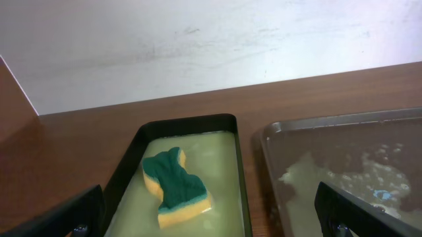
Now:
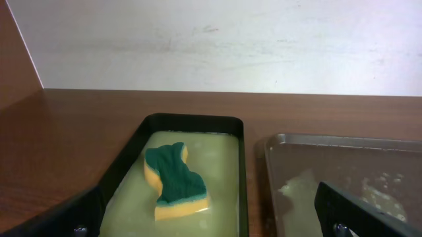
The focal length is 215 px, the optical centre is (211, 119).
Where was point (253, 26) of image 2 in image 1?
[233, 20]
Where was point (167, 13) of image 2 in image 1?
[146, 21]
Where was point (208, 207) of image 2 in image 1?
[210, 207]
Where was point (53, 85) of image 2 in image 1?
[47, 111]
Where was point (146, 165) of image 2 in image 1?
[144, 175]
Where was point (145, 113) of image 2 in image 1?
[139, 124]
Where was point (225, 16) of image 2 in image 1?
[204, 15]
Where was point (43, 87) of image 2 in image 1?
[38, 114]
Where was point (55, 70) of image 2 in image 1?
[46, 96]
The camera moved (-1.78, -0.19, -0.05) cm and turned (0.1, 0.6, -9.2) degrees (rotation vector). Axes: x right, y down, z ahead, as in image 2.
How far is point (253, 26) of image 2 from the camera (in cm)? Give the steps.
Same point in image 1: (233, 20)
Lens distortion: small
Corrected for the turn = (233, 20) rotated by (-0.1, -0.6, 9.2) degrees = (246, 25)
Parallax in x = 246 - 253 = -7 px, too small to triangulate
Depth by eye ≈ 52.7 cm
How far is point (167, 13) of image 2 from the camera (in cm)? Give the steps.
Same point in image 1: (146, 21)
Lens distortion: small
Corrected for the turn = (146, 21) rotated by (-0.1, -0.6, 9.2) degrees = (160, 12)
Parallax in x = 160 - 167 = -7 px, too small to triangulate
Depth by eye ≈ 52.2 cm
